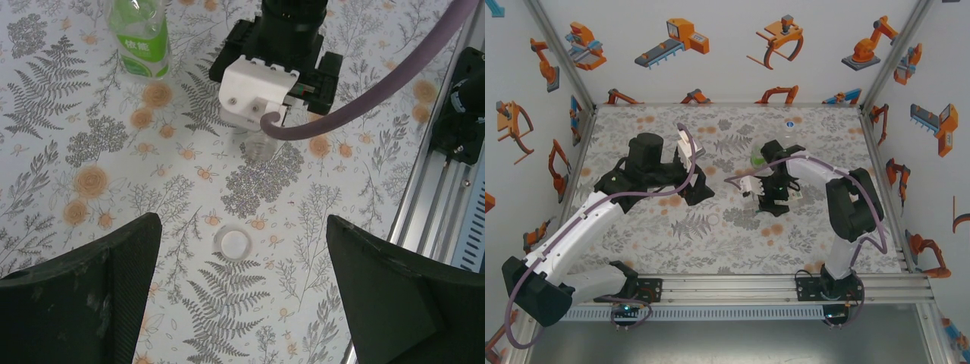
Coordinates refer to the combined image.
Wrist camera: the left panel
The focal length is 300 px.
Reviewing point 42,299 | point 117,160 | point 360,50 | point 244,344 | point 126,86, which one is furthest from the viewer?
point 360,50

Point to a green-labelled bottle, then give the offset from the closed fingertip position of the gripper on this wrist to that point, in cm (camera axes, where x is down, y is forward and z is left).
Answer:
(139, 42), offset (-17.6, 18.0, 11.3)

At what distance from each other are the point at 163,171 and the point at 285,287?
8.52 inches

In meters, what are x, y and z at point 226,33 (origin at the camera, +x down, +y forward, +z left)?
(-0.228, 0.451, 0.020)

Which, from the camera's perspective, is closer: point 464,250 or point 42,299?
point 42,299

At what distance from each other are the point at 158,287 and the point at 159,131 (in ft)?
0.664

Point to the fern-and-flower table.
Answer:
(83, 144)

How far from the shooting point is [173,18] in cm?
44.8

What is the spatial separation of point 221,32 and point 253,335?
0.425 m

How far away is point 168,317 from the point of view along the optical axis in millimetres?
348

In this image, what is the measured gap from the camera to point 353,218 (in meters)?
0.400

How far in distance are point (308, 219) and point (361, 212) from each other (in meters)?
0.076

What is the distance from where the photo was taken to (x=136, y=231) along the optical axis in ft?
0.389

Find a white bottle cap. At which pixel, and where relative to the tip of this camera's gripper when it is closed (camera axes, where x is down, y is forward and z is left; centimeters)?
(233, 244), offset (5.9, 22.5, 0.9)

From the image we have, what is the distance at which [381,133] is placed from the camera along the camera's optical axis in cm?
43.6

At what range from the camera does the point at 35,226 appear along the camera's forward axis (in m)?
0.357

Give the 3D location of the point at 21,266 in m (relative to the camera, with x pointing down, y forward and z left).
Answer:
(0.099, 0.345, 0.256)

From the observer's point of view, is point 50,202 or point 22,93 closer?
point 50,202

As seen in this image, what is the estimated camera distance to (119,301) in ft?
0.338

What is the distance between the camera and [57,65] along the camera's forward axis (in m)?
0.410
